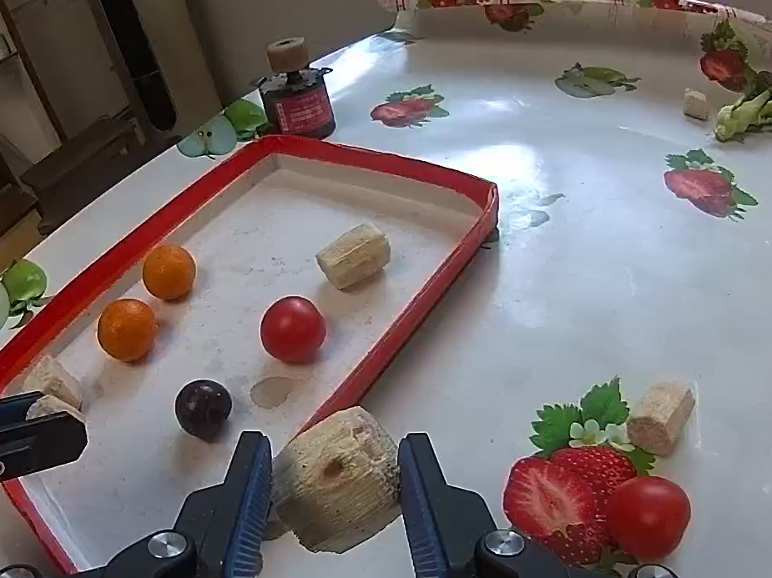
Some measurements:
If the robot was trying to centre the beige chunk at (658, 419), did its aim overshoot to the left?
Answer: yes
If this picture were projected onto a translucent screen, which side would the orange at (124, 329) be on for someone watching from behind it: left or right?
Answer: right
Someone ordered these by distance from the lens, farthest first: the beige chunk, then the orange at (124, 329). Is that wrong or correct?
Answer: wrong
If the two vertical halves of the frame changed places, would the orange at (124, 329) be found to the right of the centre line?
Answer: yes
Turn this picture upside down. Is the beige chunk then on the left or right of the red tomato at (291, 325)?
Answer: left
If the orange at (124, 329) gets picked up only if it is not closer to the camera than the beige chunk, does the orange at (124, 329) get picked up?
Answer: yes
